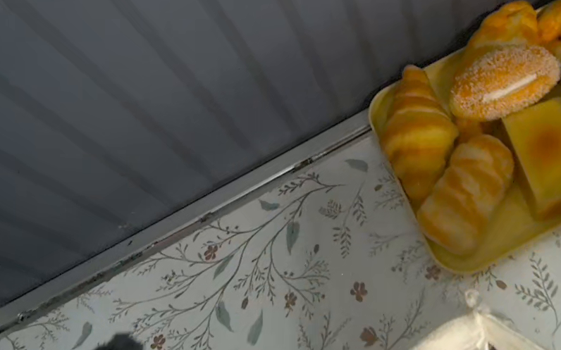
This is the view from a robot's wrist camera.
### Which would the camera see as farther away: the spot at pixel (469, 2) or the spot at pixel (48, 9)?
spot at pixel (469, 2)

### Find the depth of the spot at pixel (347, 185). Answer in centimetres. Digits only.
52.5

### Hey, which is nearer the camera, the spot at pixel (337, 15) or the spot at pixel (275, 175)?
spot at pixel (337, 15)

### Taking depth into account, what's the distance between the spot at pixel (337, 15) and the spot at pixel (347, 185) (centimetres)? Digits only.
17.4

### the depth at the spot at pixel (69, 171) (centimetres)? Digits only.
52.3

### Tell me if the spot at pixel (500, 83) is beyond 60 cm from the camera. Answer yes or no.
no

